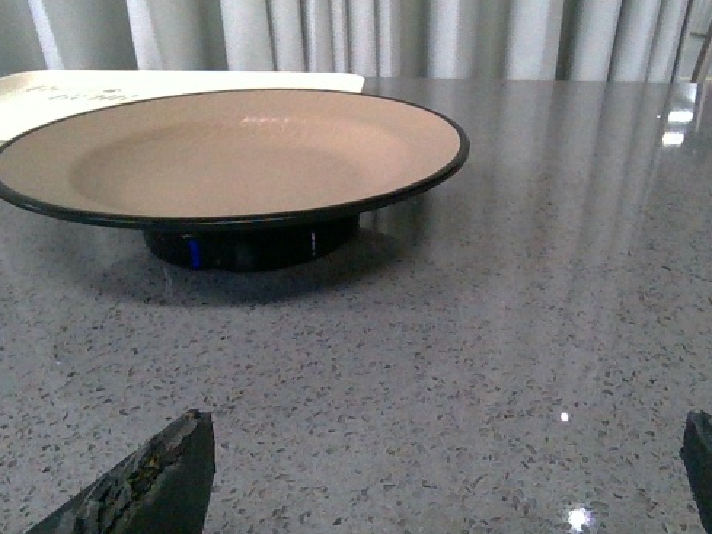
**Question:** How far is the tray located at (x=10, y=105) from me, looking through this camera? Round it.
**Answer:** 58cm

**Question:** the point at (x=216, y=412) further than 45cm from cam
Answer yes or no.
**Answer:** no

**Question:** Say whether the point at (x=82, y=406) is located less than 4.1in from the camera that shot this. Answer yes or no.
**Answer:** no

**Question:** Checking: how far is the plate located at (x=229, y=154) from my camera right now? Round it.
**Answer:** 36cm

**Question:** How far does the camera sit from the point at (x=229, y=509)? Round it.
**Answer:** 15cm

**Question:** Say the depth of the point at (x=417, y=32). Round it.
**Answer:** 71cm

